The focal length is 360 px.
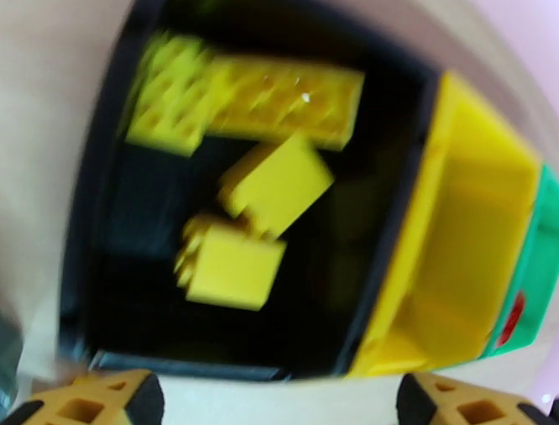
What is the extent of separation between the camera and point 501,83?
26.2cm

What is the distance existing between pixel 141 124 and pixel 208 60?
1.62 inches

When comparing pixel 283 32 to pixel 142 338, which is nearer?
pixel 283 32

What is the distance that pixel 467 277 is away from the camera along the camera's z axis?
21.6 centimetres

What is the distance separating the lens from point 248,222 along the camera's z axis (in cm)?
16.7

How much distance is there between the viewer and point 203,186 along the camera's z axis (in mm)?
178

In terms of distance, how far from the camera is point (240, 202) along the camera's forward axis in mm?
156

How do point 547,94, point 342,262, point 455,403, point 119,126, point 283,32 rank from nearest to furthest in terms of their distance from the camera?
point 455,403 → point 119,126 → point 283,32 → point 342,262 → point 547,94

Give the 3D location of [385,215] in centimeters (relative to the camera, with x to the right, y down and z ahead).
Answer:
(4.2, 0.1, 13.5)

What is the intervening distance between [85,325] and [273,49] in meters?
0.137

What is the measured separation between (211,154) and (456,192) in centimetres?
17.8

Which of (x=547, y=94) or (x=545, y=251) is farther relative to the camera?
(x=547, y=94)

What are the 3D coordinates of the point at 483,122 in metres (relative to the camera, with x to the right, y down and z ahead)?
(0.101, -0.045, 0.148)

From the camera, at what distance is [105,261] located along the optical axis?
6.46 inches

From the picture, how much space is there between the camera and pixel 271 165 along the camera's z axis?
157 mm

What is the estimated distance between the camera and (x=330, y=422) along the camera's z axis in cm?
26.3

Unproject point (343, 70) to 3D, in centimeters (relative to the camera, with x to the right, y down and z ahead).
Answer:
(2.9, -6.4, 15.0)

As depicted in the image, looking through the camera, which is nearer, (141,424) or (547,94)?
(141,424)

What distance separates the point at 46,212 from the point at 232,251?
0.326 ft

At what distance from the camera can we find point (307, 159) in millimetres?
163

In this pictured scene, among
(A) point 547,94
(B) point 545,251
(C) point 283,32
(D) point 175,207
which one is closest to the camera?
(C) point 283,32

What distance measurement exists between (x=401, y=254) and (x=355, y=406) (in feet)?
0.666

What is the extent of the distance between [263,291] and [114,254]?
0.257ft
